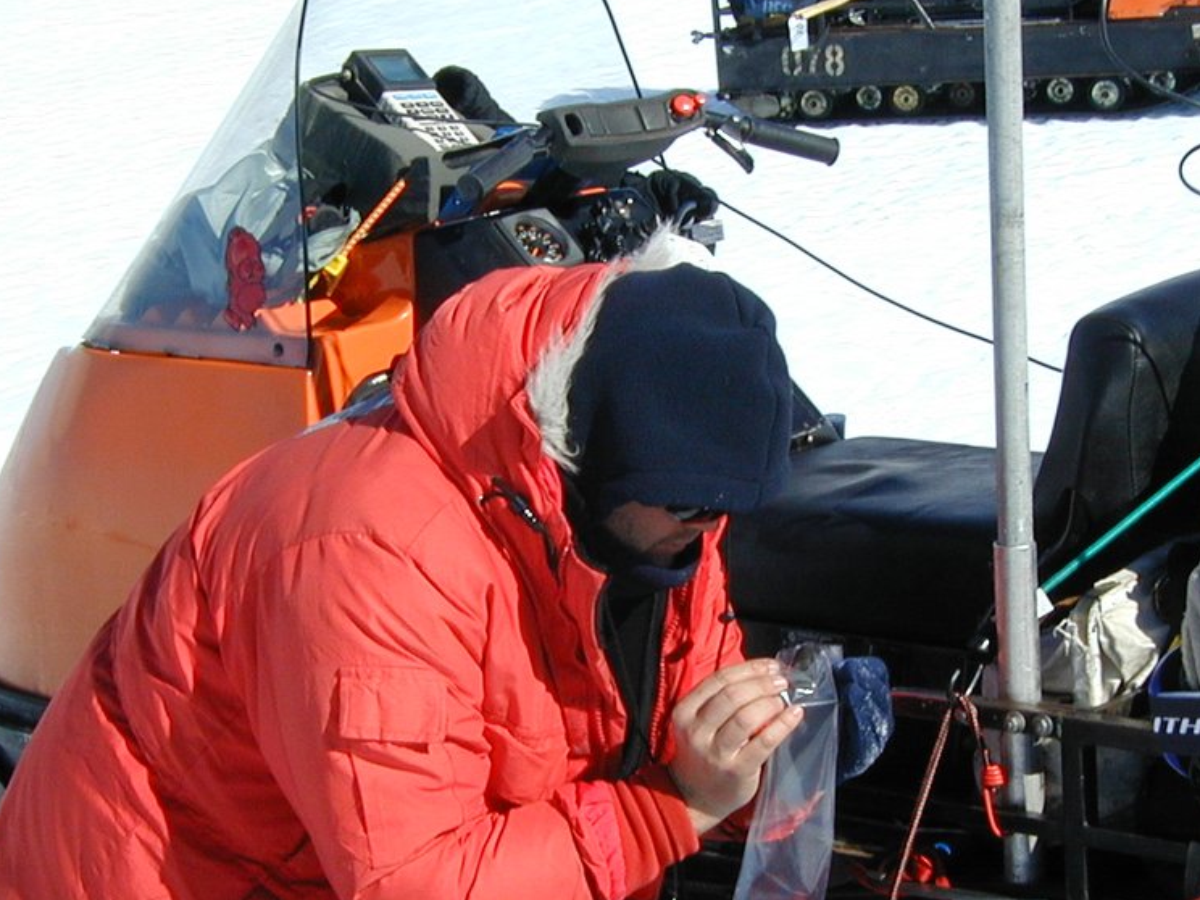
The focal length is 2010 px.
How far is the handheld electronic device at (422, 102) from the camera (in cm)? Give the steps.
Edges: (356, 50), (458, 151)
True size ≈ 24.3 cm
Apparent size = √((458 - 356)² + (151 - 50)²) = 144 px
Distance from the camera = focal length × true size / apparent size = 2010 × 24.3 / 144 = 339.2 cm
